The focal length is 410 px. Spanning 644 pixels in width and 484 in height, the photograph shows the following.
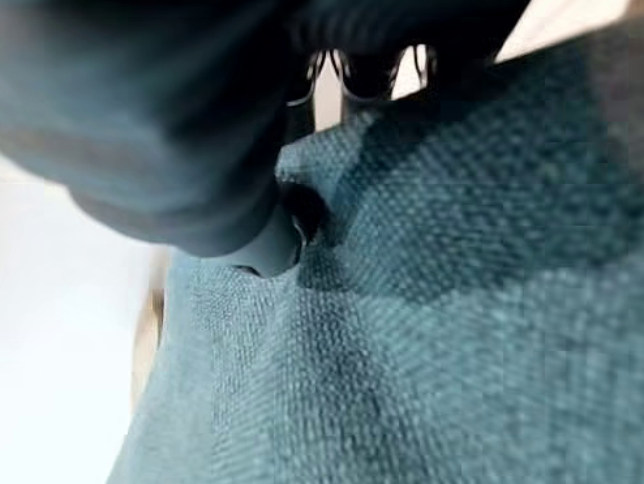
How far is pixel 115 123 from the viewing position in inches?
1.99

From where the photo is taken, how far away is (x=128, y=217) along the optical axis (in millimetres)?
69

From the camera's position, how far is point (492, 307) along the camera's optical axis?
7.8 cm

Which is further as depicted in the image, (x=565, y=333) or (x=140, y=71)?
(x=565, y=333)

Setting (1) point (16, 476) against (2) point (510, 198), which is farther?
(1) point (16, 476)

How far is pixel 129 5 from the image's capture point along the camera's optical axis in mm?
41

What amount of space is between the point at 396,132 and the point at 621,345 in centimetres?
5.8

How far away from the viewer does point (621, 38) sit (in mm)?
79

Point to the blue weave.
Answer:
[464,363]

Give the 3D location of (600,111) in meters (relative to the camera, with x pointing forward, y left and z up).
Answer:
(0.077, -0.047, 0.022)

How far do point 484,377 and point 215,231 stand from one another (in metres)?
0.057

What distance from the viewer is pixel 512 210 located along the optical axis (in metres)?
0.081

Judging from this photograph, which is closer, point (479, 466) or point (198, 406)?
point (479, 466)

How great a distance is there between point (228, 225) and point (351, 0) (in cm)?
4.2

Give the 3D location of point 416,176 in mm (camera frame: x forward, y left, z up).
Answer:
(93, -20, 14)

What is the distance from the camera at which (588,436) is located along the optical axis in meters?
0.064

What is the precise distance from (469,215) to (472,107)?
0.023m

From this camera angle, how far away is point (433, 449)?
0.079 meters
